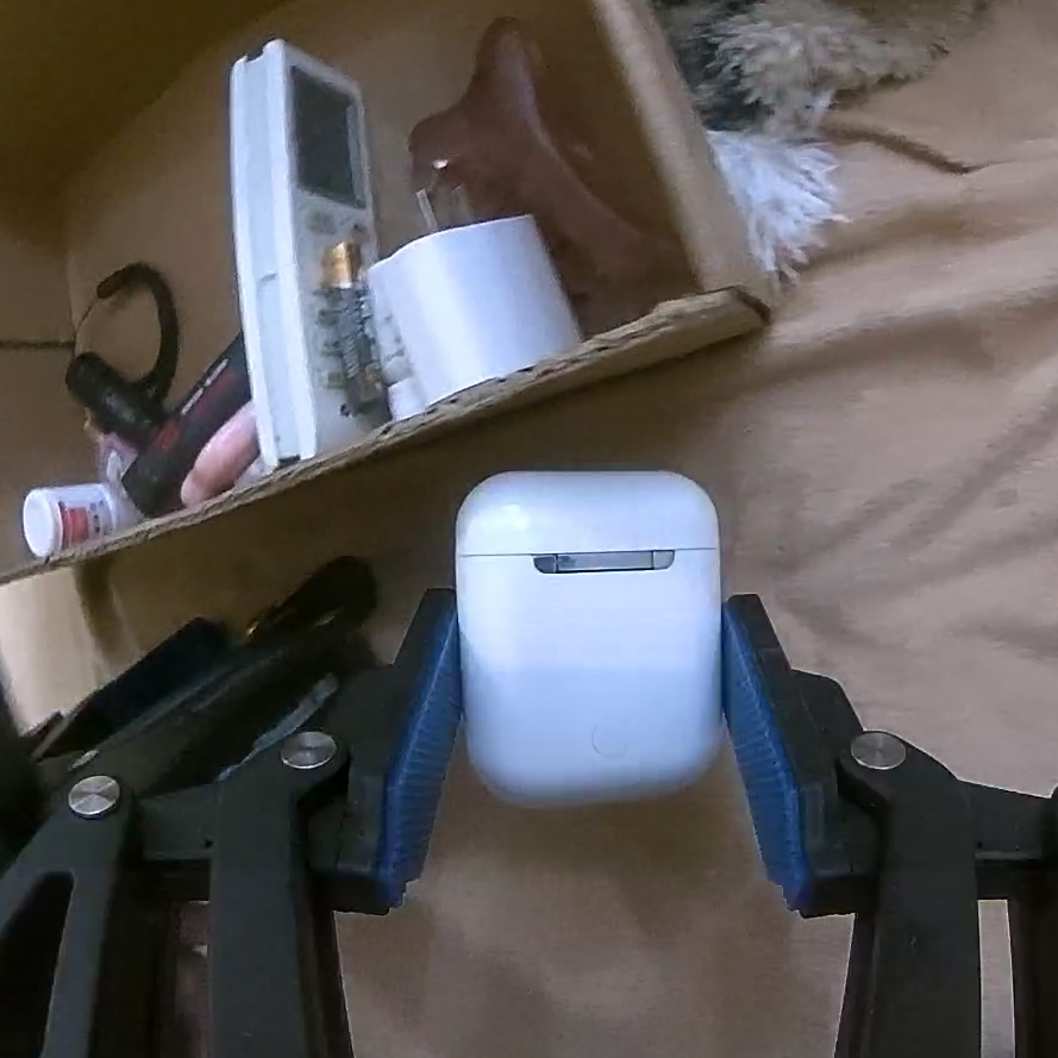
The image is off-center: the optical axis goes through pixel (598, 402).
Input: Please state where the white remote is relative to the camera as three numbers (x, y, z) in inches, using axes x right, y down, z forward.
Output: -3.0, -2.1, 6.9
